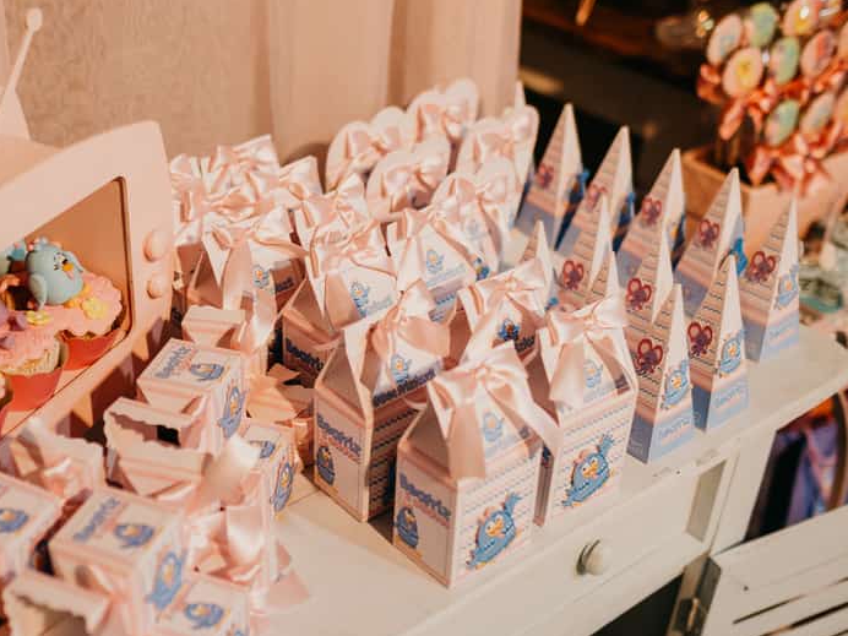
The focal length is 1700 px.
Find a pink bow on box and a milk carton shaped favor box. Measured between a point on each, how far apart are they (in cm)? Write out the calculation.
Pink bow on box: pixel (467, 407), depth ≈ 91.2 cm
Milk carton shaped favor box: pixel (469, 468), depth ≈ 91.4 cm
Gap in the image plane ≈ 3.3 cm
Depth gap = 91.4 − 91.2 = 0.2 cm
Straight-line distance = √(gap in the image plane² + depth gap²) = √(3.3² + 0.2²) = 3.3 cm
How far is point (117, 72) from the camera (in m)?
1.153
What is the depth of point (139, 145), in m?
0.988
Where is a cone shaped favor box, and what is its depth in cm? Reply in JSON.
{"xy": [658, 359], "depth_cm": 101.6}
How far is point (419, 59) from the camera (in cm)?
128.4
